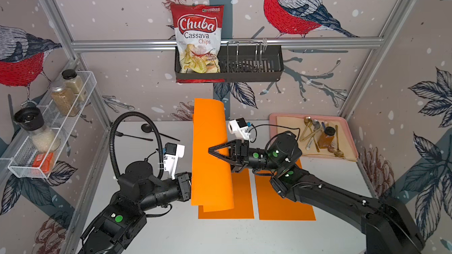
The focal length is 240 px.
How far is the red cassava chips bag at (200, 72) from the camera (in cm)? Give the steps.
Actual size ≈ 15.4 cm
Edge pixels: (179, 72), (220, 73)
Apparent size = sqrt((220 - 179)^2 + (73 - 72)^2) = 41 px
Depth = focal length * actual size / apparent size = 240 * 15.4 / 41 = 90.1 cm
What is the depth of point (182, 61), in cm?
89.7
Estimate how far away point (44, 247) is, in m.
0.816
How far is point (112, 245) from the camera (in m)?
0.474
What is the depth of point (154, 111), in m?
1.236
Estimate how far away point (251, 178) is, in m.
1.021
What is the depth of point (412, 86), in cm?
83.0
